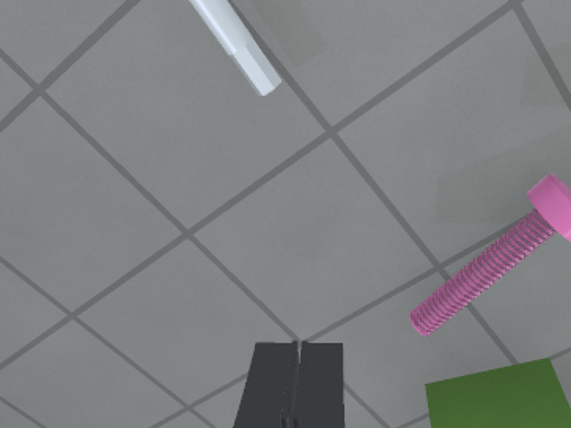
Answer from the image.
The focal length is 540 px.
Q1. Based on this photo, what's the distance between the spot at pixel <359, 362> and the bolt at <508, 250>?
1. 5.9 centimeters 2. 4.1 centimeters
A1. 1. 5.9 centimeters

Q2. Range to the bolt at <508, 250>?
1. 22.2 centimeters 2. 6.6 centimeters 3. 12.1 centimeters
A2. 3. 12.1 centimeters

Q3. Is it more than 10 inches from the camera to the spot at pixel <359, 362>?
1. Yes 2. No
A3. 2. No

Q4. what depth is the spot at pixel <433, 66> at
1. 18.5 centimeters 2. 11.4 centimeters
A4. 2. 11.4 centimeters

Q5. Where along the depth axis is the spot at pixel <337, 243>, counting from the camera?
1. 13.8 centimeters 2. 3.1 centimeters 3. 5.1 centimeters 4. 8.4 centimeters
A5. 1. 13.8 centimeters

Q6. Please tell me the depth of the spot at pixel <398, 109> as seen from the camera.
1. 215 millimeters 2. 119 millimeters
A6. 2. 119 millimeters

